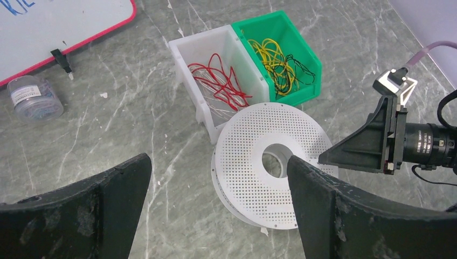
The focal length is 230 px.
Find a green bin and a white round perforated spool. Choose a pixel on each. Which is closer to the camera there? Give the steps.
Green bin: pixel (271, 26), depth ≈ 47.5 cm
White round perforated spool: pixel (271, 129), depth ≈ 37.8 cm
Compare the depths: 37.8 < 47.5
Answer: white round perforated spool
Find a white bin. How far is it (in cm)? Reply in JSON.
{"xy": [192, 48], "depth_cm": 42.7}
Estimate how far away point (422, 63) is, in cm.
59.1
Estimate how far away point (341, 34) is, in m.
0.579
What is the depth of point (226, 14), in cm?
53.6
